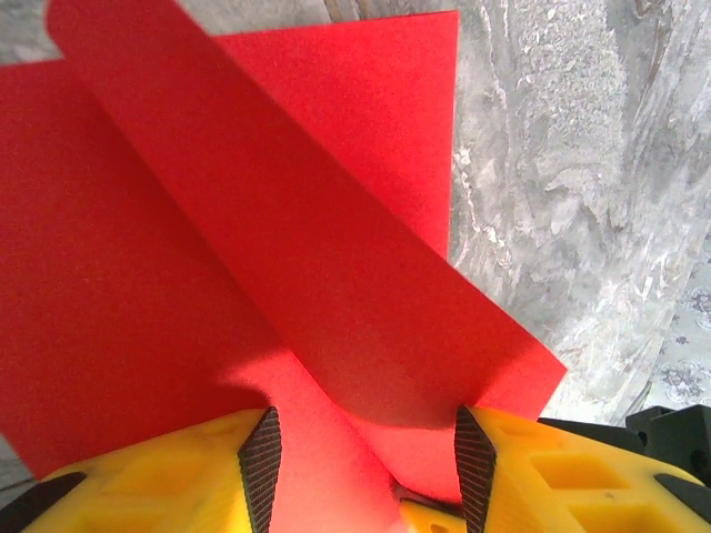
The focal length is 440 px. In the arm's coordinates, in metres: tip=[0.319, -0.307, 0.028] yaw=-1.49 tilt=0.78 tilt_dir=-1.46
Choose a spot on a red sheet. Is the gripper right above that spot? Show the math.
Red sheet: at (134, 339)
Going straight down, the gripper lands at: (351, 419)
Error right in the image ≈ -0.035 m
Error up in the image ≈ 0.034 m
Image right, in the arm's axes = (cos(yaw), sin(yaw)) = (cos(-1.49), sin(-1.49)) = (0.081, -0.997)
Image up, in the arm's axes = (-sin(yaw), cos(yaw)) = (0.997, 0.081)
Move = error right · image right + error up · image up = -0.035 · (0.081, -0.997) + 0.034 · (0.997, 0.081) = (0.031, 0.038) m
Target = tip + move = (0.319, -0.307) + (0.031, 0.038) = (0.350, -0.269) m
Length of the move = √(0.031² + 0.038²) = 0.049 m
Lined up (within 0.02 m)? 0.049 ≥ 0.02, so no
